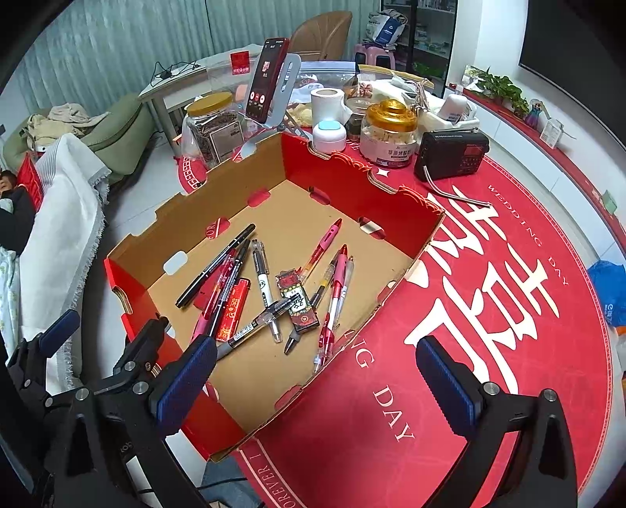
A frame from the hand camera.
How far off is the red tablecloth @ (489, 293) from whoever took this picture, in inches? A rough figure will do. About 10 in.
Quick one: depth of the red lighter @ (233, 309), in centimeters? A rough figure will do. The camera is 25 cm from the red lighter @ (233, 309).
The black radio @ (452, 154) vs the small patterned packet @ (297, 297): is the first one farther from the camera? Yes.
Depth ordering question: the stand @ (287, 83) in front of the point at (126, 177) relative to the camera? Yes.
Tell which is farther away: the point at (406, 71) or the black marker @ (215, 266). The point at (406, 71) sits farther back.
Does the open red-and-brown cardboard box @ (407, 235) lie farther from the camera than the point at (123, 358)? Yes.
